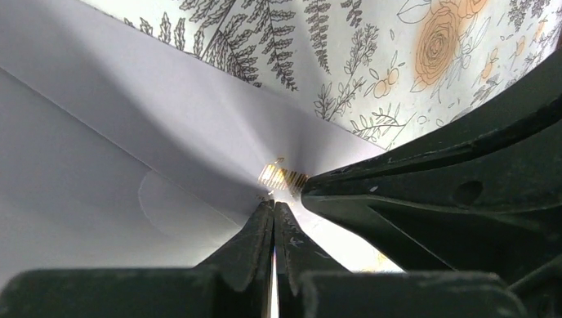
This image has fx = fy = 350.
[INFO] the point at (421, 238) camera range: 4.8 in
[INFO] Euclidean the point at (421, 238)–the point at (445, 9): 4.9 in
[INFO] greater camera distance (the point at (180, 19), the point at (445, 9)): the point at (445, 9)
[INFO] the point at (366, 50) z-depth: 6.1 in
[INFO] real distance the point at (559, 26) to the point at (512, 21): 4.0 in
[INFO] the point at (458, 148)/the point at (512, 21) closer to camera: the point at (458, 148)
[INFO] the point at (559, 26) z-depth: 11.7 in
